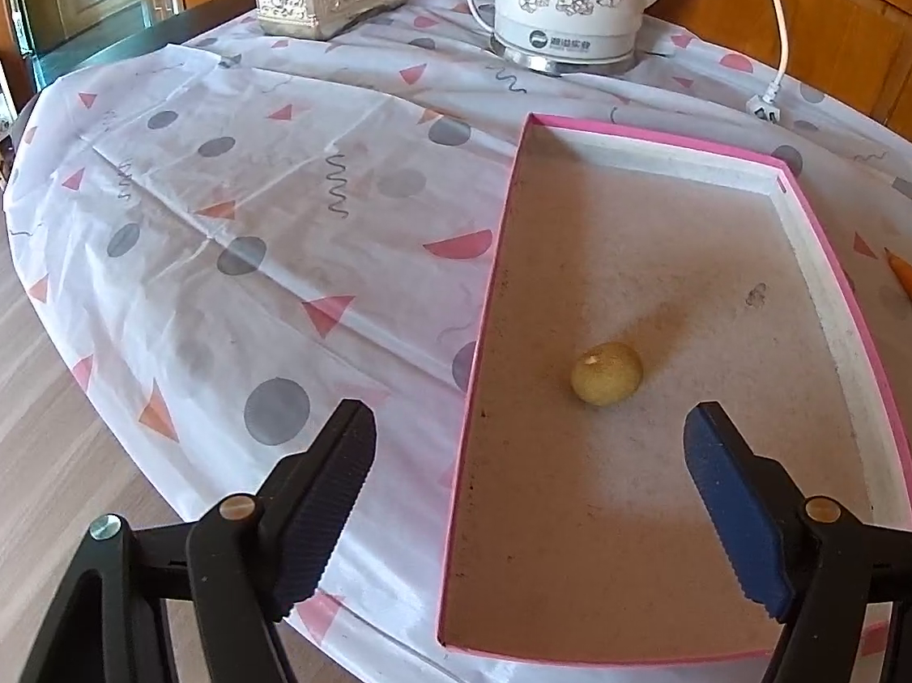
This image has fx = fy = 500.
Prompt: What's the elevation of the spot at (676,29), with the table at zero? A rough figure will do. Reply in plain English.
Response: The spot at (676,29) is 3 centimeters above the table.

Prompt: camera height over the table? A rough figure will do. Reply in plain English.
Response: The camera is 19 centimeters above the table.

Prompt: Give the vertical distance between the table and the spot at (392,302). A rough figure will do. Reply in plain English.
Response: Measured up from the table, the spot at (392,302) is at 0 centimeters.

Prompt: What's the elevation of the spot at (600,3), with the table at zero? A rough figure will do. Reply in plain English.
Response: Relative to the table, the height of the spot at (600,3) is 7 centimeters.

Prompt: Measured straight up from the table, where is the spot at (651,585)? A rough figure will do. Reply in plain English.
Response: The spot at (651,585) is 0 centimeters above the table.

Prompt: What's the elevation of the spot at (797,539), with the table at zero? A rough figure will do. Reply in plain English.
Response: The spot at (797,539) is 12 centimeters above the table.

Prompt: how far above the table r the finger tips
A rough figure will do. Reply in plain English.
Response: The tool tip's height over the table is 7 centimeters.

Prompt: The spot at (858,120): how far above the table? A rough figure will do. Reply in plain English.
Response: Relative to the table, the height of the spot at (858,120) is 2 centimeters.

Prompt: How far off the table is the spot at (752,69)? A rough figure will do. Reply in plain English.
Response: The spot at (752,69) is 2 centimeters above the table.

